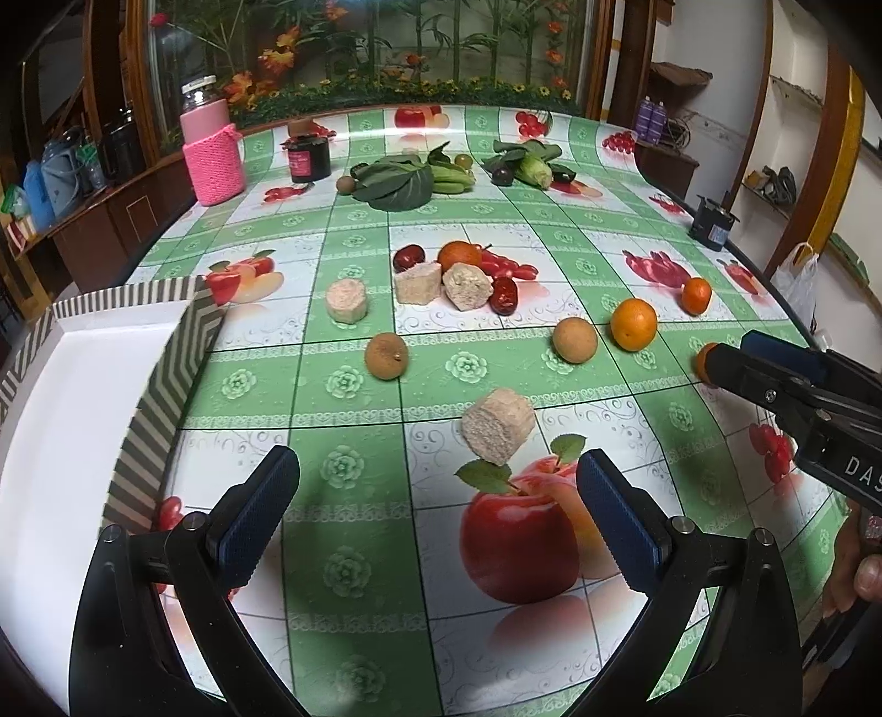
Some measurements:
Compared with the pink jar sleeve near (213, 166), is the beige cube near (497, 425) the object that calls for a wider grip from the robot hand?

No.

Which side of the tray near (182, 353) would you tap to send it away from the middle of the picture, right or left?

Right.

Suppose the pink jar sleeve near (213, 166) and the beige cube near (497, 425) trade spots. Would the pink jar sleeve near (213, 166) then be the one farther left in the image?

No.

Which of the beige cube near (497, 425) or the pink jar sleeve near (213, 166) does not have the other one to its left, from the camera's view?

The pink jar sleeve.

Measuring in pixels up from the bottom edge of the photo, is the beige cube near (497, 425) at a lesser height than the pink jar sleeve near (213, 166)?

Yes.

